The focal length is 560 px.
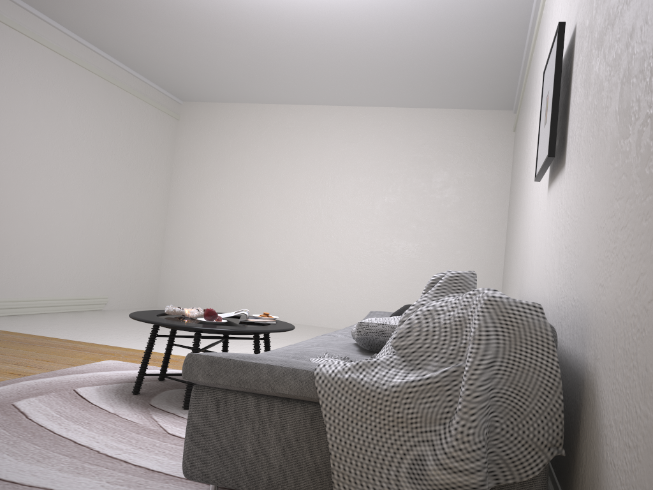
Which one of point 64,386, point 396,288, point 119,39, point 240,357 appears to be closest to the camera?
point 240,357

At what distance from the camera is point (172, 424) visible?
2.61 m

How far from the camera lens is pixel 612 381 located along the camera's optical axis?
48.7 inches

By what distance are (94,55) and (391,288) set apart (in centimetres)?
482

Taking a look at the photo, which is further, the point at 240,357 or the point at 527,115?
the point at 527,115

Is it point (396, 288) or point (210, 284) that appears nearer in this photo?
point (396, 288)

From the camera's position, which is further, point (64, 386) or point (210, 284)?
point (210, 284)

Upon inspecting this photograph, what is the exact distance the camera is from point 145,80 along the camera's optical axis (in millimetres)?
7840

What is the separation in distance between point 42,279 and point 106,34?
9.36ft

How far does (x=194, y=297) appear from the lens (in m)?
8.55

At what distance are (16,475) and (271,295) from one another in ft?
21.0

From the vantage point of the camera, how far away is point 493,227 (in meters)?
7.64

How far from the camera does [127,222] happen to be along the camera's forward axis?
7.79 meters

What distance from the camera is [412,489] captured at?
1.47m

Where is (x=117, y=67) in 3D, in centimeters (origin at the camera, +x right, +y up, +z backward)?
(-300, 230, -730)

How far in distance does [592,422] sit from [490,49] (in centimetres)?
509

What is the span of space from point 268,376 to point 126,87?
689cm

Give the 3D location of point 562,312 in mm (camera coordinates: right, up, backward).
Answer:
(769, -240, -2034)

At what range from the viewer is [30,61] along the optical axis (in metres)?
5.94

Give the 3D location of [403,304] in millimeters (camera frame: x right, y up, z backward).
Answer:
(762, -809, -7836)

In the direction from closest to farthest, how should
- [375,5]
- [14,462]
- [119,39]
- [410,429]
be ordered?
[410,429] < [14,462] < [375,5] < [119,39]

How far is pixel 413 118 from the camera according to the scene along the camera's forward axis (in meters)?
7.99

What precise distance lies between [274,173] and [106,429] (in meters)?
6.23
